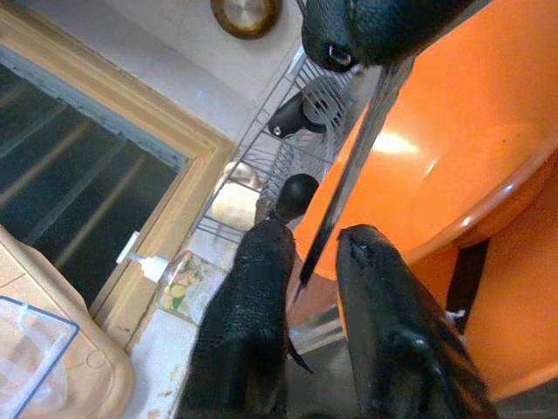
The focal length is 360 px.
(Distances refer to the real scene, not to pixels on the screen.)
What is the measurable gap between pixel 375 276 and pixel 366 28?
0.047m

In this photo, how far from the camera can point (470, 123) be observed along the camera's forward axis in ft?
0.769

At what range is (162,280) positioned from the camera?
1.353 feet

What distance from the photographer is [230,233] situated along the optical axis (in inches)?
22.76

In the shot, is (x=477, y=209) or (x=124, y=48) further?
(x=124, y=48)

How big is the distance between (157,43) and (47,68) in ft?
0.749

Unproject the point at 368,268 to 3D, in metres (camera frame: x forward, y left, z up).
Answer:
(0.075, -0.018, -0.012)

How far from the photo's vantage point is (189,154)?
752 millimetres

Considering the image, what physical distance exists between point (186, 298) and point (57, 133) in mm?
464

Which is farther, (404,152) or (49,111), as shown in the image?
(49,111)

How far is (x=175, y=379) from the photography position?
0.469 meters

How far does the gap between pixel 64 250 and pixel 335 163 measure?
0.479m

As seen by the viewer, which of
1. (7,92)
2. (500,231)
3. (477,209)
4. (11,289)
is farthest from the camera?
(7,92)

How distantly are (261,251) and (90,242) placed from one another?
0.598m

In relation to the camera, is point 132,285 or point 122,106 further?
point 122,106

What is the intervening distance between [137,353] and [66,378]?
8.4 cm

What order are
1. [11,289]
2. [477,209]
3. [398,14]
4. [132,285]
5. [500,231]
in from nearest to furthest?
[398,14], [477,209], [500,231], [11,289], [132,285]

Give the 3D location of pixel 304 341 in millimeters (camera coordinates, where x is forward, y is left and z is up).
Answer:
(308, -20, -114)

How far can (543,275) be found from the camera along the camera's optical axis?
0.145 metres

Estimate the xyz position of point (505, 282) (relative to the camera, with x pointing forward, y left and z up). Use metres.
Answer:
(0.159, -0.101, -0.032)

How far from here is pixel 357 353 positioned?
0.238ft

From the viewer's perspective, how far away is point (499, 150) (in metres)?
0.210

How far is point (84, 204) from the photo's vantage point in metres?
0.614
